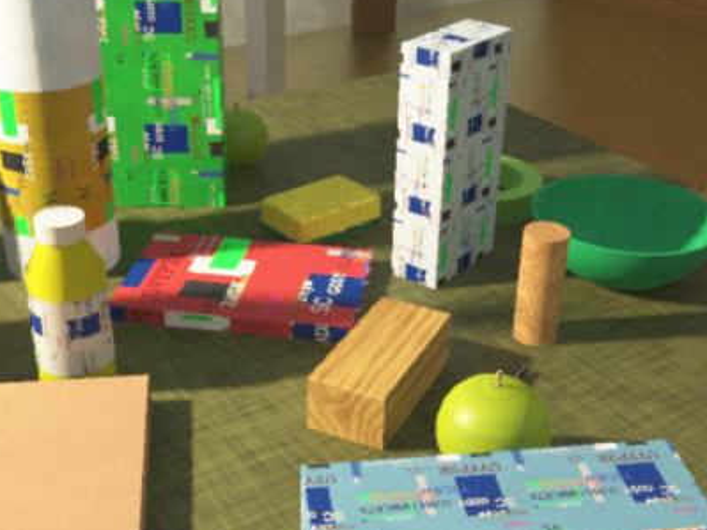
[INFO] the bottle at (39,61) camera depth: 29.5 in
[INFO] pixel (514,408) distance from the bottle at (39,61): 16.1 in
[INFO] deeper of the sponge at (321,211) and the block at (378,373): The sponge
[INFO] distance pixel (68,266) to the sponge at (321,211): 10.9 in
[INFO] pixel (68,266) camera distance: 26.1 in
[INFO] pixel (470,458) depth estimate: 21.1 in
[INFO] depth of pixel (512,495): 20.1 in
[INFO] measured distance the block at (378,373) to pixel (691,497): 8.4 in
